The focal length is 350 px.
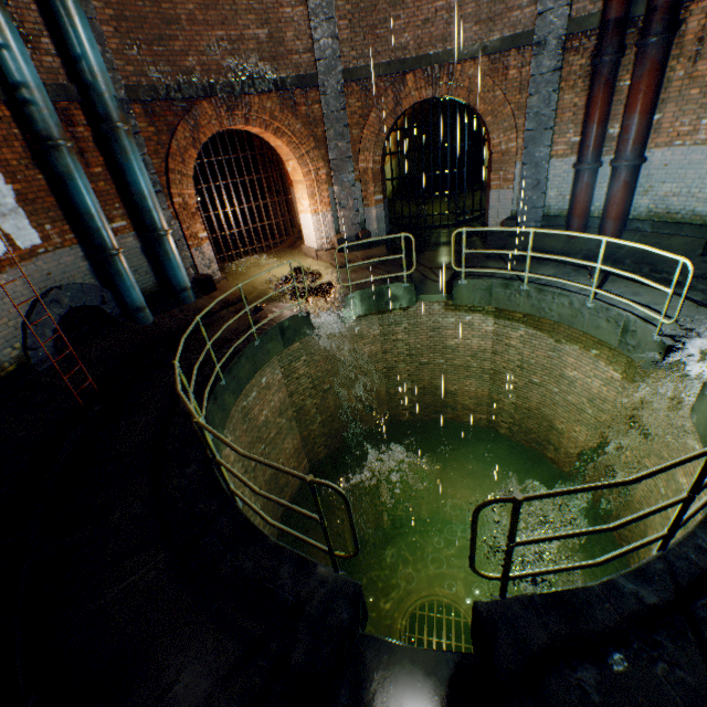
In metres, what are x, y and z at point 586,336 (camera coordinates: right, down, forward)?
(4.99, -0.37, 7.59)

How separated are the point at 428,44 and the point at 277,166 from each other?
6136 mm

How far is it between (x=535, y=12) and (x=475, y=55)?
55.6 inches

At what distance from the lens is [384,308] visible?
949cm

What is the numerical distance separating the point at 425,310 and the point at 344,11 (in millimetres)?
7890

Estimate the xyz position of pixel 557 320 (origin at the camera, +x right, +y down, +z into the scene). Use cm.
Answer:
(447, -72, 776)

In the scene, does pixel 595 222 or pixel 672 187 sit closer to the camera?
pixel 672 187

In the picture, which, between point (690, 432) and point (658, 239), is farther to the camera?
point (658, 239)

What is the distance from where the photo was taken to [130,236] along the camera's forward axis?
8.30 metres

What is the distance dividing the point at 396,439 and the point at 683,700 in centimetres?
1021

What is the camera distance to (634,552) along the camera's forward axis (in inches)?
281

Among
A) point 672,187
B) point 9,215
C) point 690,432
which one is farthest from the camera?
point 672,187

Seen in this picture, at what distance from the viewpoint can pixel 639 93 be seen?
7.29 meters

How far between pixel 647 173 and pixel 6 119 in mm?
13047

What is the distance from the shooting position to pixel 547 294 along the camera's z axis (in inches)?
304

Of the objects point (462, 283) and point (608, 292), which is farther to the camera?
point (462, 283)

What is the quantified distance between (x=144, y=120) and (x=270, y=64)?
3.57 m

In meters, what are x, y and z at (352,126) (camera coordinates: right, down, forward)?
(-0.02, -6.60, 10.27)

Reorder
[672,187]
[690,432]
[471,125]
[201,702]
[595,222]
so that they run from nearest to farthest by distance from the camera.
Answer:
[201,702] → [690,432] → [672,187] → [595,222] → [471,125]

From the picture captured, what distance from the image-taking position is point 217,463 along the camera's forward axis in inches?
145

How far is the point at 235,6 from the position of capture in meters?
8.41

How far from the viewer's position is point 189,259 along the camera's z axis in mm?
9383

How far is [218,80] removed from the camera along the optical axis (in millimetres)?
8781
